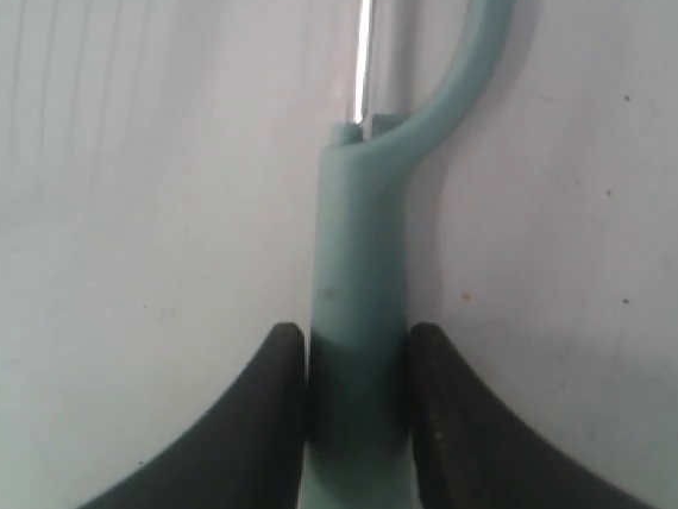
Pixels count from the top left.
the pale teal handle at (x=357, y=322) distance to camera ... 110 mm
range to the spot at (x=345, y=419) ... 114 mm
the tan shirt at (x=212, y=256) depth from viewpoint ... not in view
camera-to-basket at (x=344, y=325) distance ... not in the image
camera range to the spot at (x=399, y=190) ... 112 mm
